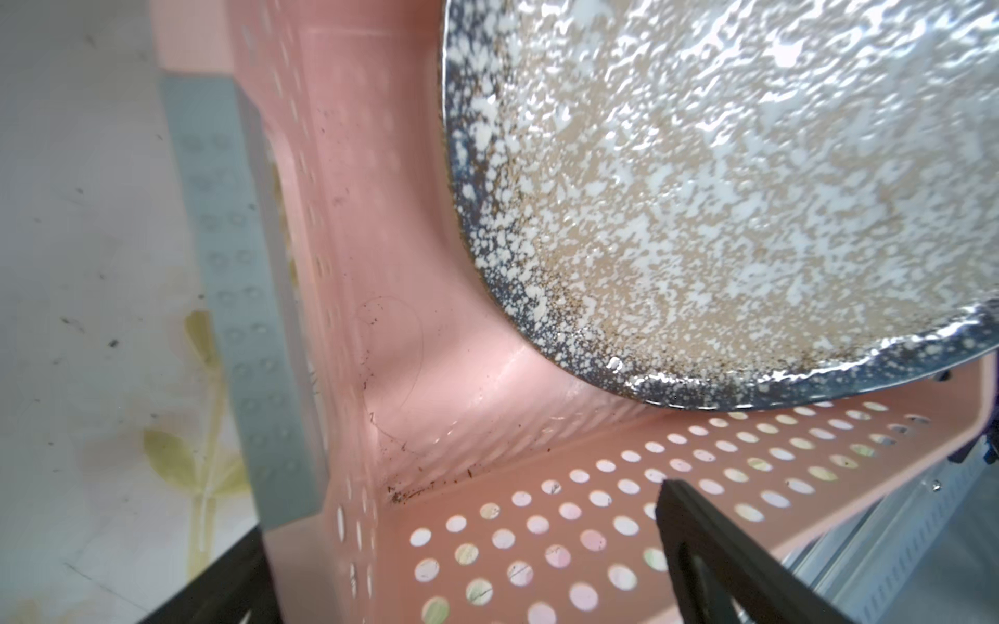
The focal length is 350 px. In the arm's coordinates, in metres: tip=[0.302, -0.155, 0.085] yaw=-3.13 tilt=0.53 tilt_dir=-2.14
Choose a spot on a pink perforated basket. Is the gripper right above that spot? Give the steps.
Pink perforated basket: pixel (497, 471)
Where the gripper would land: (446, 416)
Error right in the picture ≈ 0.025 m
Error up in the picture ≈ -0.027 m
Picture right, in the arm's axes = (cos(yaw), sin(yaw)) = (cos(-3.13), sin(-3.13)) = (-1.000, -0.012)
Picture up, in the arm's axes = (-sin(yaw), cos(yaw)) = (0.012, -1.000)
Move = error right × picture right + error up × picture up = 0.025 × (-1.000, -0.012) + (-0.027) × (0.012, -1.000) = (-0.025, 0.027) m
New position = tip + move = (0.302, -0.155) + (-0.025, 0.027) = (0.277, -0.128) m
Length of the move = √((-0.025)² + 0.027²) = 0.037 m
Lined up (within 0.02 m)? 0.037 ≥ 0.02, so no
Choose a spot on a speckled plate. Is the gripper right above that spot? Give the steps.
Speckled plate: pixel (823, 113)
Where the gripper would land: (446, 416)
Error right in the picture ≈ 0.130 m
Error up in the picture ≈ 0.115 m
Picture right, in the arm's axes = (cos(yaw), sin(yaw)) = (cos(-3.13), sin(-3.13)) = (-1.000, -0.012)
Picture up, in the arm's axes = (-sin(yaw), cos(yaw)) = (0.012, -1.000)
Move = error right × picture right + error up × picture up = 0.130 × (-1.000, -0.012) + 0.115 × (0.012, -1.000) = (-0.129, -0.117) m
New position = tip + move = (0.302, -0.155) + (-0.129, -0.117) = (0.173, -0.272) m
Length of the move = √((-0.129)² + (-0.117)²) = 0.174 m
Lined up (within 0.02 m)? 0.174 ≥ 0.02, so no
